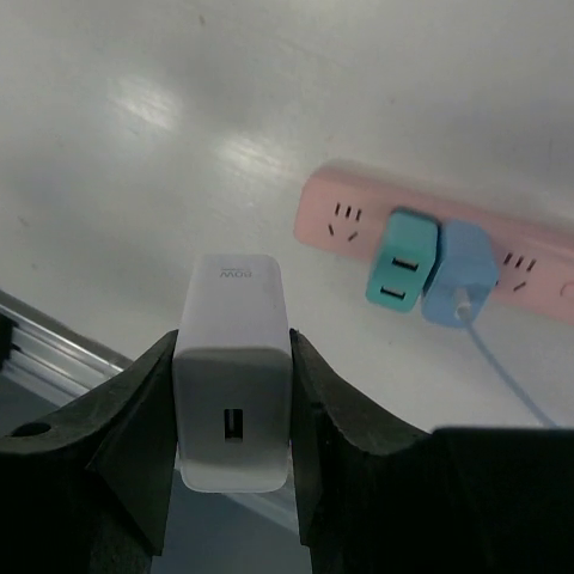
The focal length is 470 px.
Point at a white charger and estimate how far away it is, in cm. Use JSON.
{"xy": [233, 364], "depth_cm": 11.8}
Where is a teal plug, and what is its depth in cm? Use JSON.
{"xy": [405, 257], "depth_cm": 23.4}
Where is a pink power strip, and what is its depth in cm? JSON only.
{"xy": [560, 275], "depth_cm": 25.9}
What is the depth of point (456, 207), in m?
0.28
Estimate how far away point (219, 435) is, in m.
0.13
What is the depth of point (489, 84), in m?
0.25
